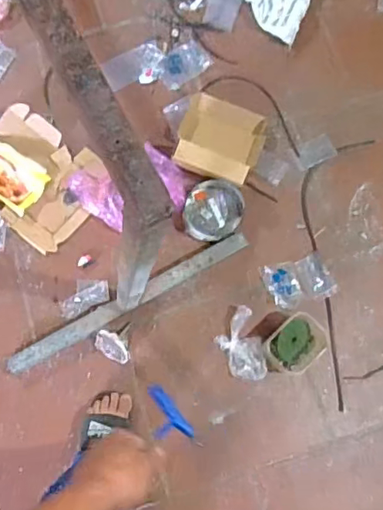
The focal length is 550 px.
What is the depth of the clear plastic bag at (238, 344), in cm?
130.5
